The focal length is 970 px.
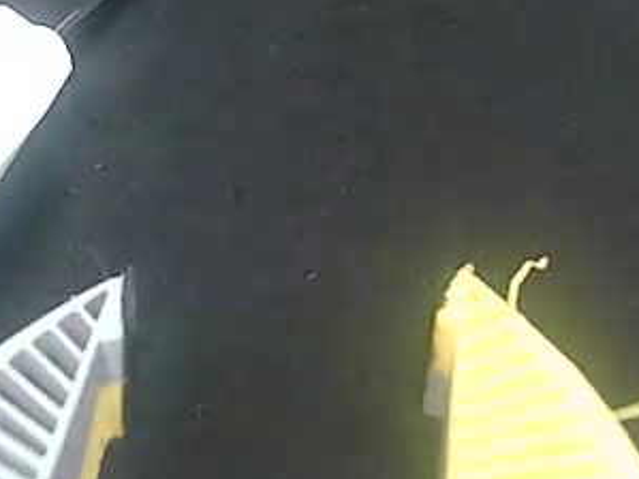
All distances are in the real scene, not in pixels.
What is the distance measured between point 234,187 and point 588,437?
0.12m

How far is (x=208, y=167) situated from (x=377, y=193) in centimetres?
4.0

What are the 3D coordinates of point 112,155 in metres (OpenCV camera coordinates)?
(-0.042, -0.017, 0.194)

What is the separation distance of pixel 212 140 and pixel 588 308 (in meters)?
0.10

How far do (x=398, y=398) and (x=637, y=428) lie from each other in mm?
65

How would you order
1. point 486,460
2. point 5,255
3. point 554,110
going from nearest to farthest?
point 486,460
point 5,255
point 554,110

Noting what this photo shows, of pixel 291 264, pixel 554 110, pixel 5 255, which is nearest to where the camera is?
pixel 5 255

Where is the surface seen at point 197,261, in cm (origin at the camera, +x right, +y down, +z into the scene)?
(-2.4, 0.5, 19.5)

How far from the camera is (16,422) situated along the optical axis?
9.9cm

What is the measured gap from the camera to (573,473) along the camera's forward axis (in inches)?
3.79

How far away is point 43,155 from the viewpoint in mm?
188

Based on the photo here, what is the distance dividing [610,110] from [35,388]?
204 mm

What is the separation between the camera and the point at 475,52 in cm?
24.7

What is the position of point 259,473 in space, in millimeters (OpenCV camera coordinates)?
(-11, 44, 187)

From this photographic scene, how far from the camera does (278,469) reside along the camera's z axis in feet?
0.62

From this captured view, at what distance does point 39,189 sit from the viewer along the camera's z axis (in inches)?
7.30

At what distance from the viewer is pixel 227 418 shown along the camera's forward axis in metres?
0.19

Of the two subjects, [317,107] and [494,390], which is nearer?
[494,390]

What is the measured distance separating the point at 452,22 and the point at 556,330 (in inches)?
3.13

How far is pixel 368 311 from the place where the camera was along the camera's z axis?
8.19 inches

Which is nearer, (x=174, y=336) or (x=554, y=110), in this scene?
(x=174, y=336)

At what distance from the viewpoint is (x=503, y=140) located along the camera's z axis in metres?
0.24

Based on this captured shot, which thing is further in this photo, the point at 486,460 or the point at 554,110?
the point at 554,110
